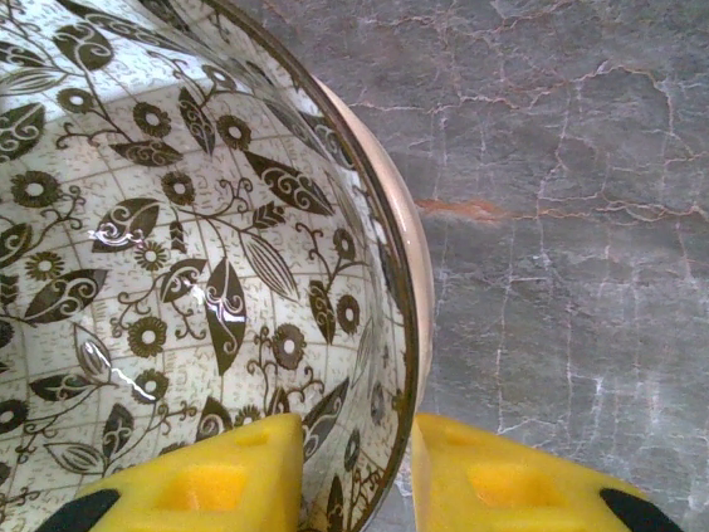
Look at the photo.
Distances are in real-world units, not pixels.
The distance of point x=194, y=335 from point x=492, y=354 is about 8 centimeters.
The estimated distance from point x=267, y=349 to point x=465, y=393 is 6 centimeters.
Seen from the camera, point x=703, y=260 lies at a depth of 12 centimeters.
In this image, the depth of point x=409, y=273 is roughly 7 centimeters.
